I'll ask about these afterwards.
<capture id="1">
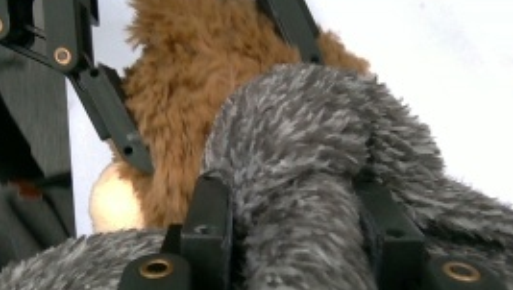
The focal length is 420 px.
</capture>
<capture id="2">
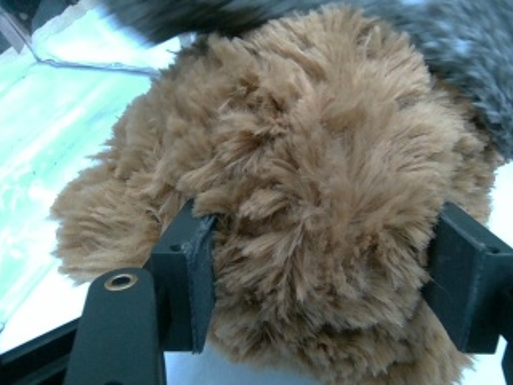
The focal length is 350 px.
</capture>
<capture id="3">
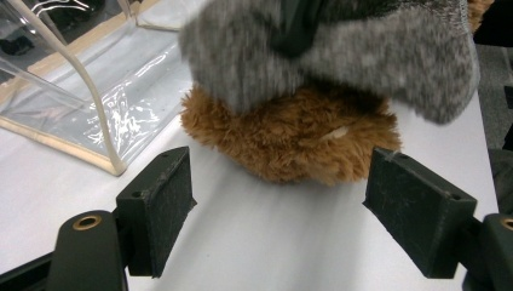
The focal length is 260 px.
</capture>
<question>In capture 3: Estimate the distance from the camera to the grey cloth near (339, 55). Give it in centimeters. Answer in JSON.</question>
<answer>{"estimate_cm": 12.2}</answer>
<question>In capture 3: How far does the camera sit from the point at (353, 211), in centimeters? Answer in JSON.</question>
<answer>{"estimate_cm": 19.6}</answer>
